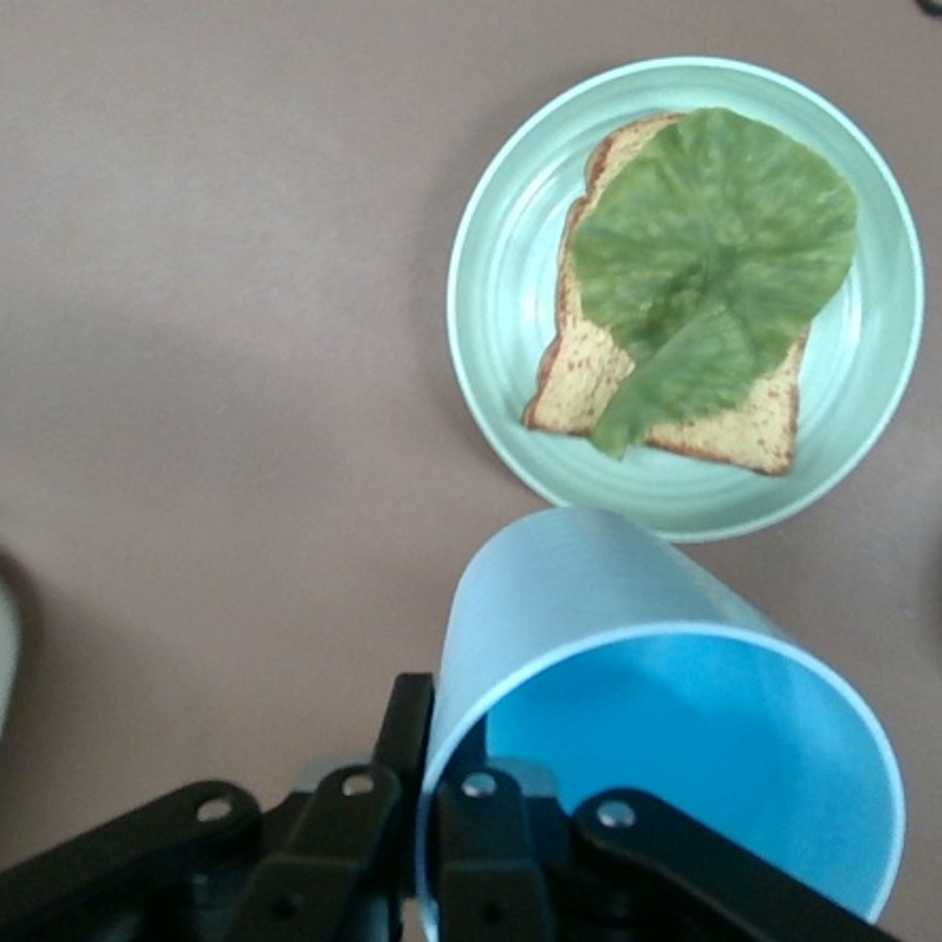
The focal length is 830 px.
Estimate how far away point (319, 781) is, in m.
0.12
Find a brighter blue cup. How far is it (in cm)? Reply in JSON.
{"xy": [618, 667], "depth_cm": 21.8}
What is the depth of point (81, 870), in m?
0.10
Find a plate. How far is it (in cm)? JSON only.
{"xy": [506, 257], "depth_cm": 34.9}
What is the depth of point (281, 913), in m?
0.09
